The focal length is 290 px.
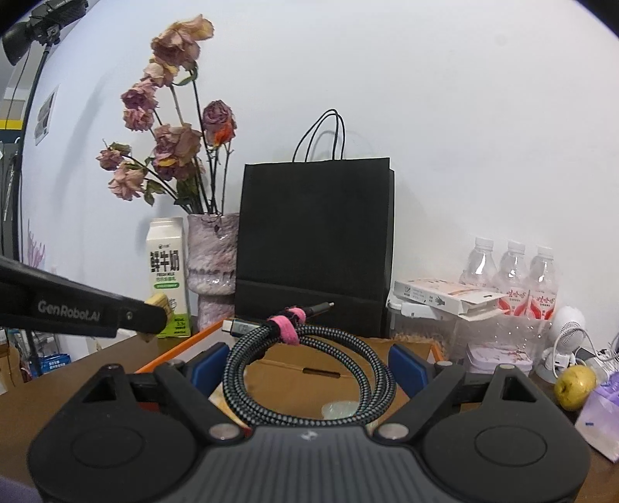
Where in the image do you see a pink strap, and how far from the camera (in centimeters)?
(288, 325), 15.4 centimeters

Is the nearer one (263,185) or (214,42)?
(263,185)

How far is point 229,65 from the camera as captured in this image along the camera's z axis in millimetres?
530

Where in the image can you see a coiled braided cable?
[310,364]

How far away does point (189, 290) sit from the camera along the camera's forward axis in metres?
0.537

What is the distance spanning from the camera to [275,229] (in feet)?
1.460

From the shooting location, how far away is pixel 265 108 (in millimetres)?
522

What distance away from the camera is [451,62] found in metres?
0.374

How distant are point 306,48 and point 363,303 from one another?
1.754 feet

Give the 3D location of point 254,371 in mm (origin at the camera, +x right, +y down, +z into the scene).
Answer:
(-85, 141, 420)

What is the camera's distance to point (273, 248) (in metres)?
0.451

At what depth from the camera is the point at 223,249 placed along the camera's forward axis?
48.3 cm

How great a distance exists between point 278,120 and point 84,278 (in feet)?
3.250

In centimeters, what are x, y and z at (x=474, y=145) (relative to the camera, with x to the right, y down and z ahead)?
(28.5, -23.2, 39.9)

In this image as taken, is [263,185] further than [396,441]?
Yes

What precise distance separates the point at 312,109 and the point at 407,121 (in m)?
0.185

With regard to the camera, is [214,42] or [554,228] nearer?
[554,228]

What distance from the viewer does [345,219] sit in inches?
15.62

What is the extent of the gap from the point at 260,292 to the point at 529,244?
47.8cm
